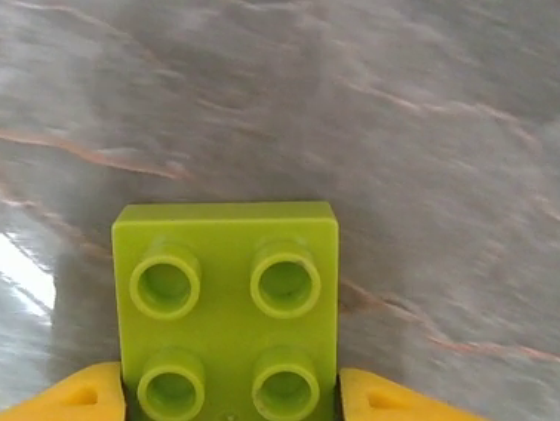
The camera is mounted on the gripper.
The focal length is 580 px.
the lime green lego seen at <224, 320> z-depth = 0.082 meters.
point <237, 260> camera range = 0.080 meters.
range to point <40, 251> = 0.088 meters.
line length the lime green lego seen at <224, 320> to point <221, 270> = 0.007 meters.
